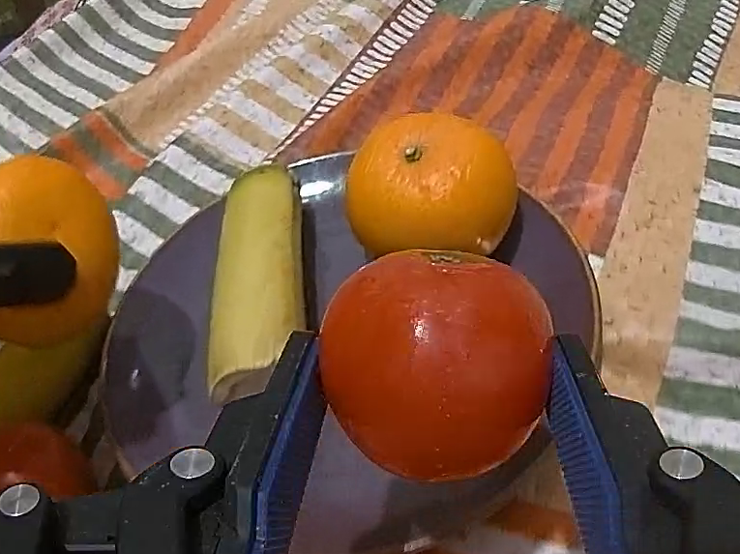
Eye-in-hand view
[request] What depth does the camera see the plate at (x=364, y=513) at?
[a] 0.164 m
[b] 0.505 m
[c] 0.288 m
[reply] [a] 0.164 m
[request] Estimate depth: the tomato at (x=434, y=348).
[a] 0.043 m
[b] 0.137 m
[c] 0.094 m
[d] 0.064 m
[reply] [c] 0.094 m
[request] Not the length, the width: how wide is the tomato at (x=434, y=348)?
[a] 0.041 m
[b] 0.025 m
[reply] [a] 0.041 m
[request] Please compute the straight-line distance between the tomato at (x=434, y=348) and the plate at (x=364, y=513).
[a] 0.102 m
[b] 0.815 m
[c] 0.407 m
[d] 0.203 m
[reply] [a] 0.102 m
[request] Estimate the distance from the camera to the cut banana at (x=256, y=287).
[a] 0.207 m
[b] 0.309 m
[c] 0.139 m
[reply] [a] 0.207 m
